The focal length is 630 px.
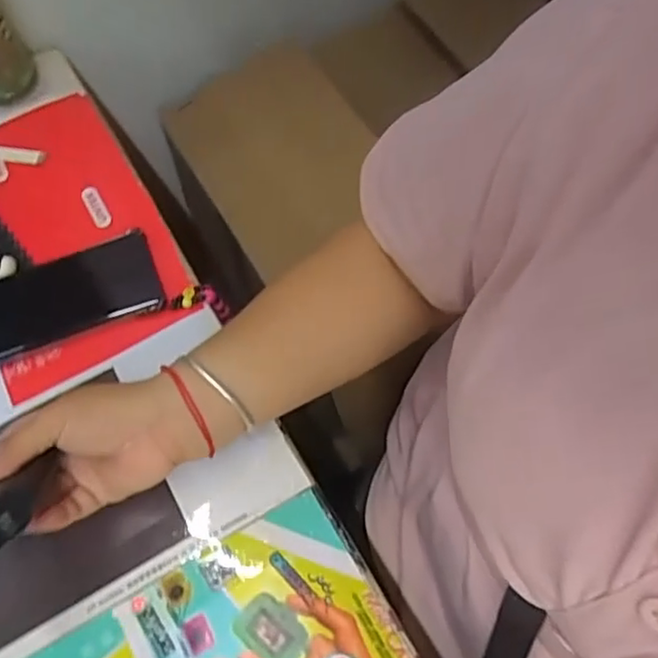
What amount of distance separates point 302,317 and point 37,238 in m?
0.260

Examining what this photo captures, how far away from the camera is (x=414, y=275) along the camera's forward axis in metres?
0.384

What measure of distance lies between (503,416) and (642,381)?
7.1 cm

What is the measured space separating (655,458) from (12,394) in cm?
41.9

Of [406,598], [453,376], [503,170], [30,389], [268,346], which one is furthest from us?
[406,598]

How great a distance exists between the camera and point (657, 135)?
0.217 m

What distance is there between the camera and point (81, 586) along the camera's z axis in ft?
1.316

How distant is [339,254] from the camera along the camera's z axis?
0.424m

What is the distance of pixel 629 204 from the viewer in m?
0.227

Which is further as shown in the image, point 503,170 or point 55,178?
point 55,178

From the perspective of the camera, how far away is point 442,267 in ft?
1.162

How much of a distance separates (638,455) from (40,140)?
1.768 feet

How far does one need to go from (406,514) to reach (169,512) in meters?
0.197

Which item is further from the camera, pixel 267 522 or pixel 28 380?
pixel 28 380

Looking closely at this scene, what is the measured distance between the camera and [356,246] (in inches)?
16.70

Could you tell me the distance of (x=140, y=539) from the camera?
413 mm

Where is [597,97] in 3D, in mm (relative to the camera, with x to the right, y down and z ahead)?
(94, -82, 225)

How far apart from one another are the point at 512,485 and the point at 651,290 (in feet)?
0.369

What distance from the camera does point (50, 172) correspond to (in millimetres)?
555

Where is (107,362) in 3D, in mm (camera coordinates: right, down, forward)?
(-167, 24, 468)

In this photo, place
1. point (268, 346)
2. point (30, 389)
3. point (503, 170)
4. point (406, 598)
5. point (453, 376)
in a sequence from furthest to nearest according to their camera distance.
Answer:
1. point (406, 598)
2. point (30, 389)
3. point (268, 346)
4. point (453, 376)
5. point (503, 170)

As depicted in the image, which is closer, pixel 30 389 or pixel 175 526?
pixel 175 526

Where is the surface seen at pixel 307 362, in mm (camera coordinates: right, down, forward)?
(-15, 21, 411)
